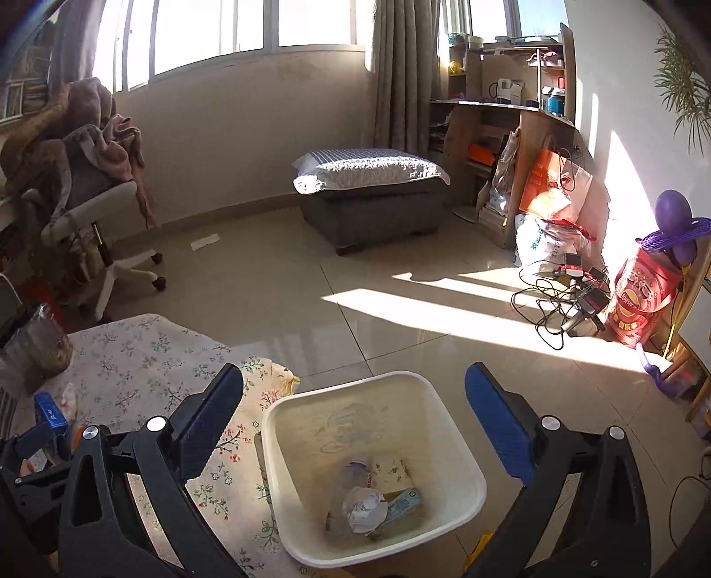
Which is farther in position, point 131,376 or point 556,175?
point 556,175

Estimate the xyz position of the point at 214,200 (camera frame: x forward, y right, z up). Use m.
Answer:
(1.551, -0.915, 0.589)

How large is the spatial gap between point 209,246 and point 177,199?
540 mm

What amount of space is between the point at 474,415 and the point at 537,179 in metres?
1.019

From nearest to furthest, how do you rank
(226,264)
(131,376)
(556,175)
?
1. (131,376)
2. (556,175)
3. (226,264)

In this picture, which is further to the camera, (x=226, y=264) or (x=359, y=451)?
(x=226, y=264)

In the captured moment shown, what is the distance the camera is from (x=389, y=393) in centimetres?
36.4

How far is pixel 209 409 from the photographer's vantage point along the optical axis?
0.256 feet

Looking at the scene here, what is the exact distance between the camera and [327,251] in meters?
1.203

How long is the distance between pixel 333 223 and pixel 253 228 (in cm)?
60.5

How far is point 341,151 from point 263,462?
1363 mm

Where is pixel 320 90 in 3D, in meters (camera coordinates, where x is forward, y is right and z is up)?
(1.358, -0.219, 1.242)

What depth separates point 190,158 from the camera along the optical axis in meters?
1.342

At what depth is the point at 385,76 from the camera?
122.5cm

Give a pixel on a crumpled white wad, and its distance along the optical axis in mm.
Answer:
[365, 507], 302 mm

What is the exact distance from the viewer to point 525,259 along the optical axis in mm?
1033

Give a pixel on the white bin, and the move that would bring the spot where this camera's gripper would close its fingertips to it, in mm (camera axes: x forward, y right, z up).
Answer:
(462, 467), offset (119, 121, -165)

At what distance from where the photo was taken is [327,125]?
150.7 centimetres

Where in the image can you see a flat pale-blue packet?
(402, 503)

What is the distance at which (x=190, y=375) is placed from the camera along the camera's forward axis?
34.5cm
